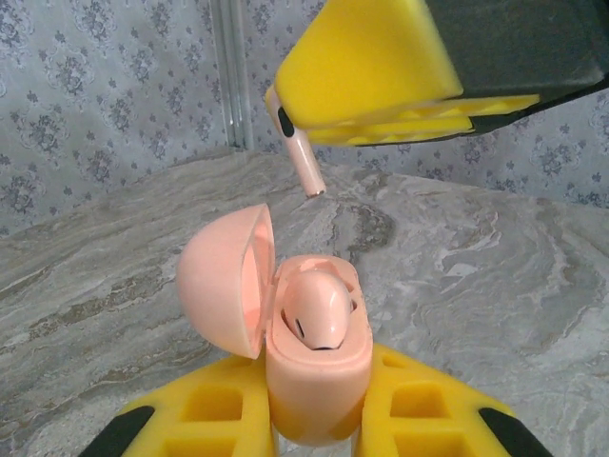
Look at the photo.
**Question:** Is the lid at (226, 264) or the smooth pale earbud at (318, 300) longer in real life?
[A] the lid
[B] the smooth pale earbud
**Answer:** [A] the lid

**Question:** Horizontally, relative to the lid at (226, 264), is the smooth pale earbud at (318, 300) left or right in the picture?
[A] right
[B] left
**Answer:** [A] right

